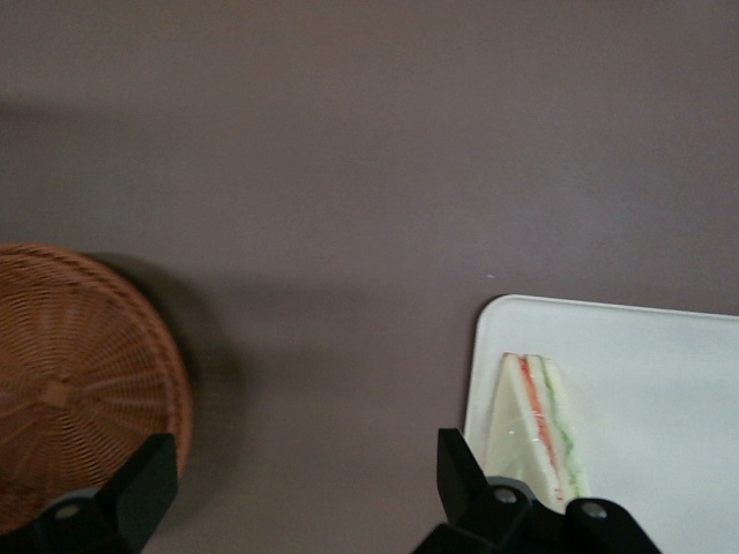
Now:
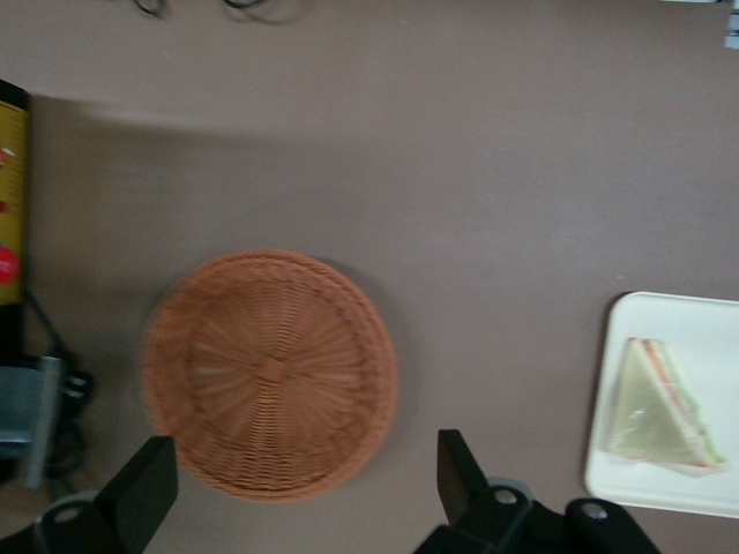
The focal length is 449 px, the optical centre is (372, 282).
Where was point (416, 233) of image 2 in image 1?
[231, 222]
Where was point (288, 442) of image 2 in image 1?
[80, 484]
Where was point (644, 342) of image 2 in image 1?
[521, 358]
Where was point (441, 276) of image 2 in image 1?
[265, 276]
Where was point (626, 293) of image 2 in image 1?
[499, 297]
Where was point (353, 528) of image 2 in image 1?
out of view
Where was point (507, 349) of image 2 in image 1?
[350, 367]
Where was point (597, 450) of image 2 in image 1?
hidden
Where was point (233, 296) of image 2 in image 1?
[3, 302]
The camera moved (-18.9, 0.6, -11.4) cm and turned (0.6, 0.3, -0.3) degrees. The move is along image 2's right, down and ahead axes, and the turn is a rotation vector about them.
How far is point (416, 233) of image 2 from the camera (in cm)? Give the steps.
Match in image 1: (231, 222)
Lens distortion: small
With the camera's turn undone = (231, 222) rotated by (-0.6, -0.3, 0.3) degrees = (229, 226)
Parallax in x = 229 - 416 = -187 px
Pixels from centre = 229 - 372 = -143 px
Depth = (focal length * move right - pixels from centre * move ahead) / parallax = (449 * (-18.9) - (-143) * (-11.4)) / (-187) = (-8486.1 - 1630.2) / (-187) = -10116.3 / (-187) = 54.1 cm
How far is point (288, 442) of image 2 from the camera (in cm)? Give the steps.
Match in image 1: (80, 484)
Lens distortion: small
With the camera's turn undone = (80, 484) rotated by (-0.6, -0.3, 0.3) degrees = (74, 489)
Parallax in x = 74 - 288 = -214 px
Pixels from centre = 74 - 372 = -298 px
Depth = (focal length * move right - pixels from centre * move ahead) / parallax = (449 * (-18.9) - (-298) * (-11.4)) / (-214) = (-8486.1 - 3397.2) / (-214) = -11883.3 / (-214) = 55.5 cm
